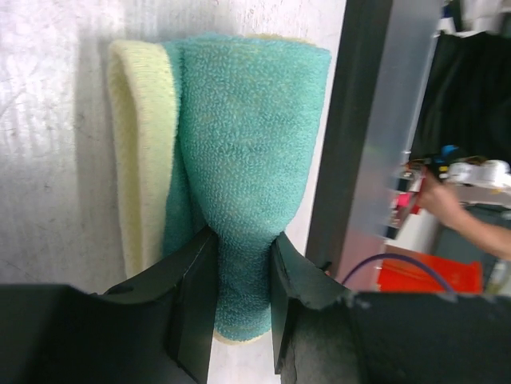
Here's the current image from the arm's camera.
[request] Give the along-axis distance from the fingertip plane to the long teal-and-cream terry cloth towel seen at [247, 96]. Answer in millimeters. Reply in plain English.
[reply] Only counting the approach direction, the long teal-and-cream terry cloth towel seen at [247, 96] is forward of the fingertip plane by 7 mm.
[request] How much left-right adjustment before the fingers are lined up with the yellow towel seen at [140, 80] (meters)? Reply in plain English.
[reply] Compared with the fingertips, the yellow towel seen at [140, 80] sits off to the side by 0.027 m to the left.
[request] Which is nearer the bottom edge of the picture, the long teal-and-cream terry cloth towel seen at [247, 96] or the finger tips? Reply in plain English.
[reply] The finger tips are nearer the bottom of the picture than the long teal-and-cream terry cloth towel seen at [247, 96].
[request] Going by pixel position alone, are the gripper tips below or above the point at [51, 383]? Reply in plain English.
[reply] In the camera image, the gripper tips are above the point at [51, 383].
